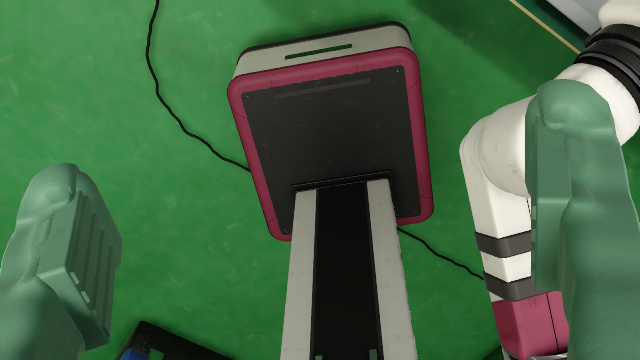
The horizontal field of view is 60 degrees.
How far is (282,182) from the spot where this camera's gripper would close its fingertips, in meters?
1.079

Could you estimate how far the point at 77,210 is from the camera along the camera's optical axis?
121 mm

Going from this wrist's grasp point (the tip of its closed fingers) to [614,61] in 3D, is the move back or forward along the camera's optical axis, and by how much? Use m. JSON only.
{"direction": "forward", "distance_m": 0.213}

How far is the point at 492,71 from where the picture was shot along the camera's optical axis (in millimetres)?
1319

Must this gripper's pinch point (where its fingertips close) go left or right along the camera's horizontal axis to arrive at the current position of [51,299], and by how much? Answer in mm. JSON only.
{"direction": "left", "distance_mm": 47}

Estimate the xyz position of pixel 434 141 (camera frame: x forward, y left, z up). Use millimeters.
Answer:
(1424, -294, 99)

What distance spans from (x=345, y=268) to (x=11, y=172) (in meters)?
1.042

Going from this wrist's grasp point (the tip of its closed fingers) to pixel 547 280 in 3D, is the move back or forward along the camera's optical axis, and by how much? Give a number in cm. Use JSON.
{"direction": "back", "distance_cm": 3.4}

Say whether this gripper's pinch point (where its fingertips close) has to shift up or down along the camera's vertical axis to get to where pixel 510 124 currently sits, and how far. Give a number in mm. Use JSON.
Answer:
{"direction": "up", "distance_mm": 33}

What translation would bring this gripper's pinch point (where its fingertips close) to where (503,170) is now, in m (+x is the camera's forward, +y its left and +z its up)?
(0.226, -0.123, 0.004)

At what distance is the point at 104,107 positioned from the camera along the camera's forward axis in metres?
1.389

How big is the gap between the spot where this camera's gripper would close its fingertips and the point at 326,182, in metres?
1.065

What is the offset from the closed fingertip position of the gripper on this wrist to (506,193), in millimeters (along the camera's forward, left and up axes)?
(270, -139, -12)

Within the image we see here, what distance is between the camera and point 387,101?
43.42 inches

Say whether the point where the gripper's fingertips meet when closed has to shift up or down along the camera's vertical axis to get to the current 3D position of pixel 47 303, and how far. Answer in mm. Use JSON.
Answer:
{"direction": "down", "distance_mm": 24}

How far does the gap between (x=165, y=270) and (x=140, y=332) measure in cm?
24.4

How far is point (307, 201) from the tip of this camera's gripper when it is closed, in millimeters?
1031

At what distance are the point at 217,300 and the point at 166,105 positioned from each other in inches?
26.68

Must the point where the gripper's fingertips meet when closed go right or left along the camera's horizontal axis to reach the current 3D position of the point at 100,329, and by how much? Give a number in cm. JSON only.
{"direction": "left", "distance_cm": 4.2}

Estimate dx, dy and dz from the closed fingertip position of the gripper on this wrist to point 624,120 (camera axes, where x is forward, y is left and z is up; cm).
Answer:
(21.0, -19.3, 3.5)
